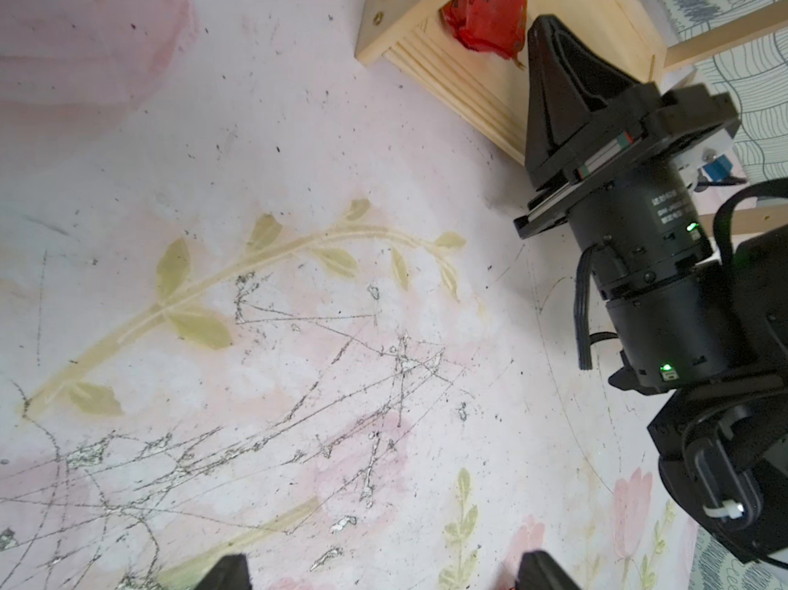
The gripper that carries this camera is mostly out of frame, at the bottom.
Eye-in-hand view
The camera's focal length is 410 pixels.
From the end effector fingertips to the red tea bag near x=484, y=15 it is 10.0 inches.
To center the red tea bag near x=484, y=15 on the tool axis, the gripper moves 2.1 inches right and 5.3 inches up.
